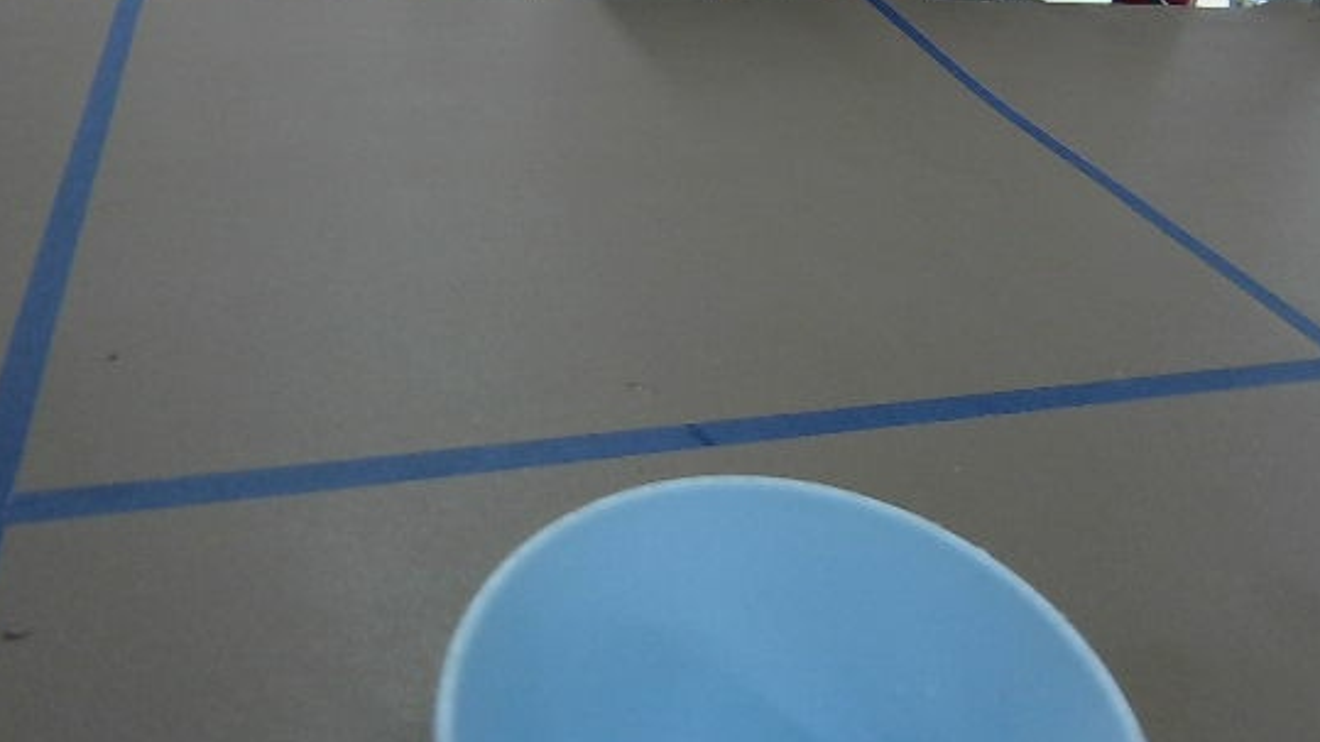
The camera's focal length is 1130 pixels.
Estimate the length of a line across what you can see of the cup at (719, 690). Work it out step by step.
Physical size: about 7.8 cm
Endpoints: (439, 690), (1117, 690)
Apparent size = 1117 - 439 = 678 px
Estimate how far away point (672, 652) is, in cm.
16.2
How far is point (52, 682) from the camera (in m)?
0.212
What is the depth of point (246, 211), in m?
0.377
